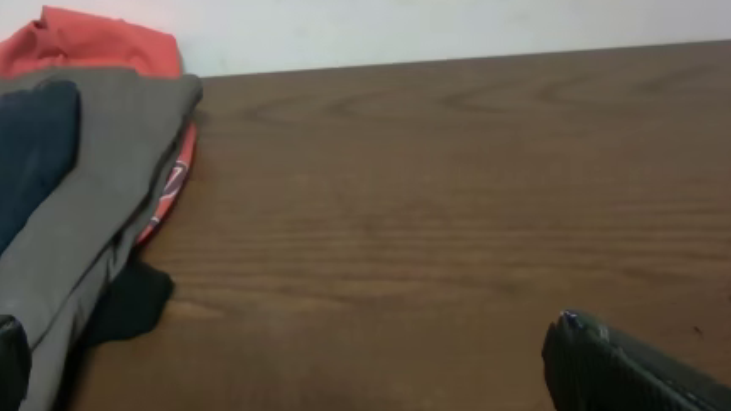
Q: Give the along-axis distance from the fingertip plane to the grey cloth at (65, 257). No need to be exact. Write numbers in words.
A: eighteen centimetres
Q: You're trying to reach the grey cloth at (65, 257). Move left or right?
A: left
